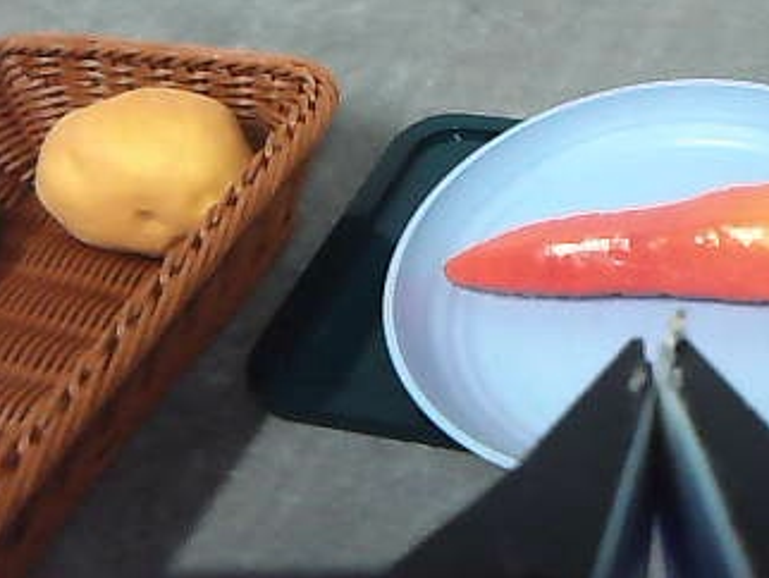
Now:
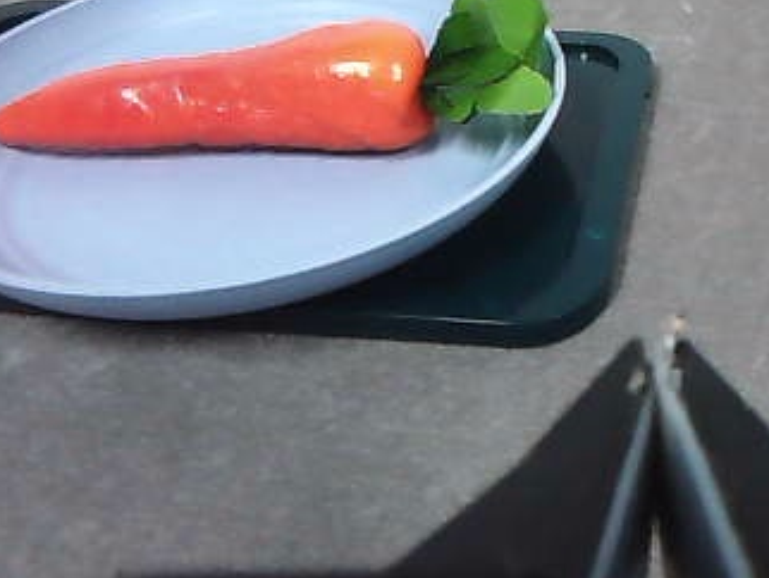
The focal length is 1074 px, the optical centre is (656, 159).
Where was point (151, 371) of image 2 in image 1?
hidden
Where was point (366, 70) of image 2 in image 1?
out of view
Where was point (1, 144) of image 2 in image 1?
[456, 286]
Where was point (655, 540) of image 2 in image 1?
on the gripper
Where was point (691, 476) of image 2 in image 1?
on the gripper
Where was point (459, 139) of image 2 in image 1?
out of view
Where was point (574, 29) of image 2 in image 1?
out of view
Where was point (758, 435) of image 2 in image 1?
on the gripper
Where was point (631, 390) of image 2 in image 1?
on the gripper
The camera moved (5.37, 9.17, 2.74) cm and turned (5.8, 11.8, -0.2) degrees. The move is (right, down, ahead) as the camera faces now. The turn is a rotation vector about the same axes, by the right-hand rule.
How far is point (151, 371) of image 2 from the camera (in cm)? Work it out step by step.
Same point in image 1: hidden, so can't triangulate
Depth ≈ 28.9 cm
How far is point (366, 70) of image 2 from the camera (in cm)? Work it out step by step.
Same point in image 1: out of view, so can't triangulate
Depth ≈ 33.2 cm
